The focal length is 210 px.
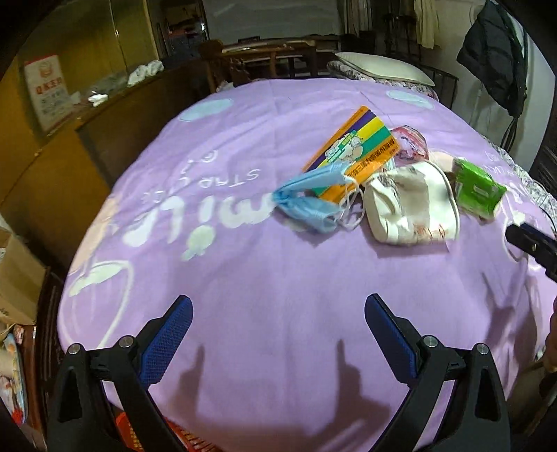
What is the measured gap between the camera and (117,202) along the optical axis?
273 mm

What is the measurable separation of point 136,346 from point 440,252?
24.3cm

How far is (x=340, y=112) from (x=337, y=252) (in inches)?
13.08

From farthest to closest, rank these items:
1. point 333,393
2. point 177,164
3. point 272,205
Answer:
point 177,164
point 272,205
point 333,393

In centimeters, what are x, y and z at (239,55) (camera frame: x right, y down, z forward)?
(-20.7, -93.3, 79.8)

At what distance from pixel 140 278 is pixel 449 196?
32.1cm

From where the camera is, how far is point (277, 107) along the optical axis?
0.41 metres

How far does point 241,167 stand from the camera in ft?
0.91

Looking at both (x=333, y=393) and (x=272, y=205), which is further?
(x=272, y=205)

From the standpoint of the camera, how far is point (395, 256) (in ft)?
0.57

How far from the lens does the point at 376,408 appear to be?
0.10m

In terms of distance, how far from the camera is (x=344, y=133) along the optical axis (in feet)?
0.64

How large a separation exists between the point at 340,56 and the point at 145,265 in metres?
1.61

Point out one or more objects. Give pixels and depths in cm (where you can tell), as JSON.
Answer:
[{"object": "green packet", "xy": [477, 190]}, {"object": "red basket", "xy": [129, 431]}, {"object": "purple sheet", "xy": [244, 264], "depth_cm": 18.7}]

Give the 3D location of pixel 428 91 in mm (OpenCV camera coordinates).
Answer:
(1067, -1040, 980)

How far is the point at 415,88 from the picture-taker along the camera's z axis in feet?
3.21

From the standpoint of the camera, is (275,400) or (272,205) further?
(272,205)

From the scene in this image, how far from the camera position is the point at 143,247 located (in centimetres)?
20.8
